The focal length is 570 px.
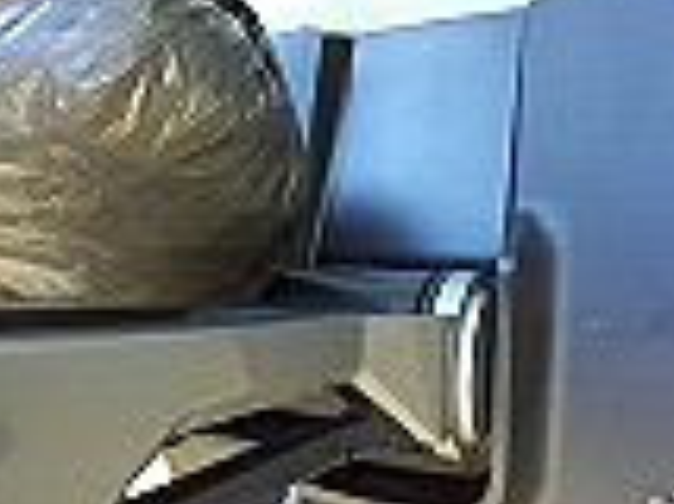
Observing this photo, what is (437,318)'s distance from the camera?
32.9 cm

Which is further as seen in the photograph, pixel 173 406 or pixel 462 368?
pixel 462 368

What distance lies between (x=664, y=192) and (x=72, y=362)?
35.8cm

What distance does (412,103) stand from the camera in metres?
0.50

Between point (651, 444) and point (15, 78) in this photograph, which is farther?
point (651, 444)

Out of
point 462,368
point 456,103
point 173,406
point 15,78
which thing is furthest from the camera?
point 456,103

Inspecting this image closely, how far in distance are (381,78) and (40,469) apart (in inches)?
17.27

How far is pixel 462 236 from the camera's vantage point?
0.43 metres

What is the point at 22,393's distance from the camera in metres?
0.15

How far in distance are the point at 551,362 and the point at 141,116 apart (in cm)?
29.0

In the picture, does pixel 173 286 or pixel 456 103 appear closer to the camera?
pixel 173 286

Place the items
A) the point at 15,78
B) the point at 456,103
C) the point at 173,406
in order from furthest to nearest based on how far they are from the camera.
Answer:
the point at 456,103 > the point at 15,78 > the point at 173,406

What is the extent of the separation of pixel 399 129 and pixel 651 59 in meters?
0.21

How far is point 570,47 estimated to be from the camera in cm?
40.5

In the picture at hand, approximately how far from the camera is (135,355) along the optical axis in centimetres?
17.8

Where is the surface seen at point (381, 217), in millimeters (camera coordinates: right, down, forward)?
(38, -30, 485)

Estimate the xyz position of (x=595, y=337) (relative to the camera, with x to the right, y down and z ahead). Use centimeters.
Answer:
(17.2, 5.7, 36.4)

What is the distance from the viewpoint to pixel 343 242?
50.3 centimetres

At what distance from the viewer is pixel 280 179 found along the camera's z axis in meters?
0.35

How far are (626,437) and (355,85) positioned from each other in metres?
0.37

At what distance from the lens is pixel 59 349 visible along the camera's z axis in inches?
6.39

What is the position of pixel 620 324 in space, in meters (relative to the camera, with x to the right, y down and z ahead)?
(0.188, 0.048, 0.360)
